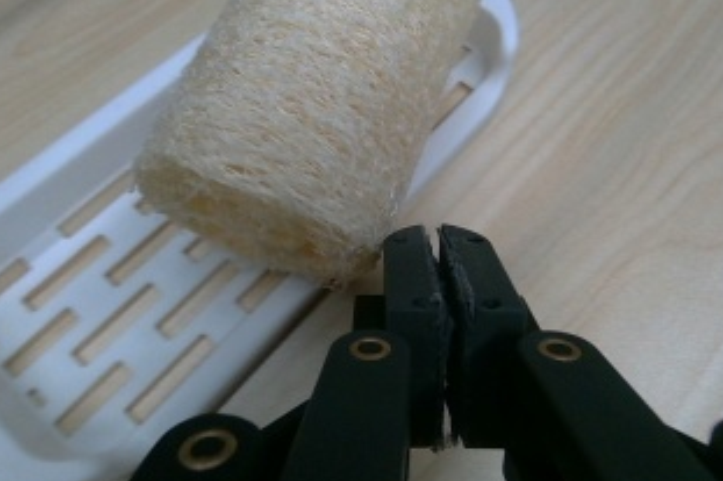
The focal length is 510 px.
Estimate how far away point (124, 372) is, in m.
0.11
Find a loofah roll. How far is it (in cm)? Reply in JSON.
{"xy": [277, 161], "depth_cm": 8.7}
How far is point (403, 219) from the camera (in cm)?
12.9
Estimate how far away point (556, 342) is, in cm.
7.2
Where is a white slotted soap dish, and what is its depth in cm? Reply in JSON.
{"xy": [89, 324], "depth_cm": 11.3}
